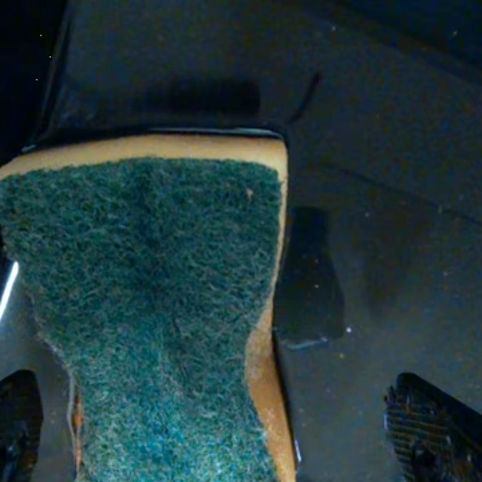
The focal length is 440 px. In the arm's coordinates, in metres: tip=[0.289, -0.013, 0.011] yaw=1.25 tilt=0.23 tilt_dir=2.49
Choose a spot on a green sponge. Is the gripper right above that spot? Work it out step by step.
Green sponge: at (145, 308)
Going straight down, the gripper lands at: (210, 395)
Offset right in the picture: about -0.013 m
Offset up in the picture: about 0.023 m
Picture right, in the arm's axes = (cos(yaw), sin(yaw)) = (cos(1.25), sin(1.25)) = (0.315, 0.949)
Picture up, in the arm's axes = (-sin(yaw), cos(yaw)) = (-0.949, 0.315)
Move = offset right * picture right + offset up * picture up = -0.013 * (0.315, 0.949) + 0.023 * (-0.949, 0.315) = (-0.026, -0.005) m
Target = tip + move = (0.289, -0.013) + (-0.026, -0.005) = (0.263, -0.018) m
Distance to move = sqrt((-0.026)^2 + (-0.005)^2) = 0.026 m
Lined up (within 0.02 m)? 0.026 >= 0.02, so no
